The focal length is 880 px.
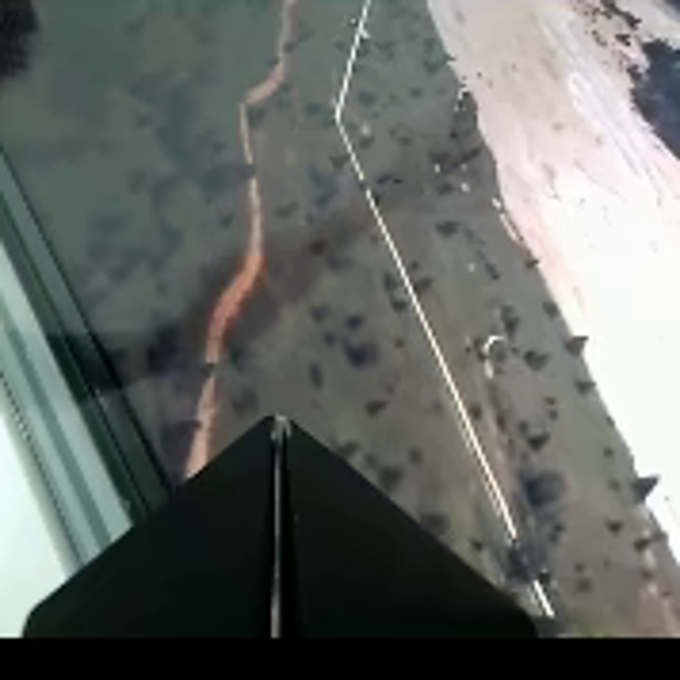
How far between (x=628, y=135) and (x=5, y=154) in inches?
16.35

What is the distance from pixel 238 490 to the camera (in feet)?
0.422

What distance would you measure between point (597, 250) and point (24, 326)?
351 mm

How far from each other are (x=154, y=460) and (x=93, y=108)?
260mm

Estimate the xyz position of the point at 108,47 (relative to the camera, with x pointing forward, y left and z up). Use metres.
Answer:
(0.610, 0.162, 0.205)

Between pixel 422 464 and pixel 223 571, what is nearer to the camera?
pixel 223 571

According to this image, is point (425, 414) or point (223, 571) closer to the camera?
point (223, 571)

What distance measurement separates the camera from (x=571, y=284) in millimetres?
440

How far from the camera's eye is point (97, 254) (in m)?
0.553

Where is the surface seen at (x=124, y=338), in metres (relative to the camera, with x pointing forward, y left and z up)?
(0.524, 0.131, 0.001)

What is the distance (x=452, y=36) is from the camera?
20.26 inches

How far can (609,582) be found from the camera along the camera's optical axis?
0.390 meters

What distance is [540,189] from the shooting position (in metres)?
0.464

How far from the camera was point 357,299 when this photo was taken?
476 millimetres

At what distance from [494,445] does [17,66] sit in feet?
1.493

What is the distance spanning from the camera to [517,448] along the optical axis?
16.58 inches

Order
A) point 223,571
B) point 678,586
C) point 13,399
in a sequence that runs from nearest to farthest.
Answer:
1. point 223,571
2. point 678,586
3. point 13,399

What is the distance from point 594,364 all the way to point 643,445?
44 mm

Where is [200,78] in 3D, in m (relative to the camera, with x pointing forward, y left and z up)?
(0.570, 0.091, 0.171)

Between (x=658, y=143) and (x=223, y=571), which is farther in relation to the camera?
(x=658, y=143)

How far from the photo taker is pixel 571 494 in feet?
1.334

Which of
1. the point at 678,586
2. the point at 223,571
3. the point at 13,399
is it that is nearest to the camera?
the point at 223,571

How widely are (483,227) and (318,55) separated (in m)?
0.164
